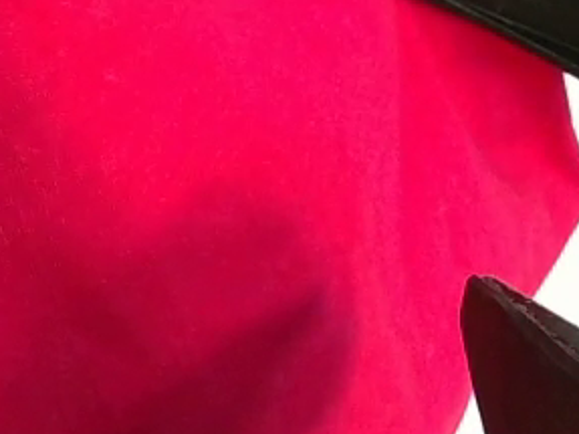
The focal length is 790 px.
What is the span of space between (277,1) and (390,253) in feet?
0.225

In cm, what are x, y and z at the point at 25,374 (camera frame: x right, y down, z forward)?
(-4.0, 2.4, 12.0)

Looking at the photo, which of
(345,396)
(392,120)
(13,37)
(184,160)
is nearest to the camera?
(13,37)

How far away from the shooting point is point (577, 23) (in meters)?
0.210

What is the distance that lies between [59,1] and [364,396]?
0.339ft

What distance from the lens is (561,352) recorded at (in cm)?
10.6

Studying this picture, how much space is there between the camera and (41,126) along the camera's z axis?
0.119m

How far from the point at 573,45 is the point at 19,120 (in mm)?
156

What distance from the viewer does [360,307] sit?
0.566ft

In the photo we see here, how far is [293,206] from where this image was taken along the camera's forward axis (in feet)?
0.524

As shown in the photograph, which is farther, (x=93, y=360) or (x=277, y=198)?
(x=277, y=198)

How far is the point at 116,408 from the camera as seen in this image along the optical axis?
133mm

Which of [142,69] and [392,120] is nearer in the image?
[142,69]

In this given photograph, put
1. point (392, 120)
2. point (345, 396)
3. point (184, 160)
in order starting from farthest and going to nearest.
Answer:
point (392, 120) → point (345, 396) → point (184, 160)

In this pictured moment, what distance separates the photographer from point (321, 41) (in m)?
0.174

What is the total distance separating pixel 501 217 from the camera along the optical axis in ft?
0.803

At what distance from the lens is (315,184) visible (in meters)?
0.165

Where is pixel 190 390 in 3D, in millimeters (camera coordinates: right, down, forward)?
(-18, 31, 144)

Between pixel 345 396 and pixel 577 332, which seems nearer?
pixel 577 332

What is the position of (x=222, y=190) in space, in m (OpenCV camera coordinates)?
(-0.013, -0.005, 0.147)

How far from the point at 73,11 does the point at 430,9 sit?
0.410 ft

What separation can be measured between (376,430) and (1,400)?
8.8 centimetres

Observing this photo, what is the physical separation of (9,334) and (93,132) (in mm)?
34
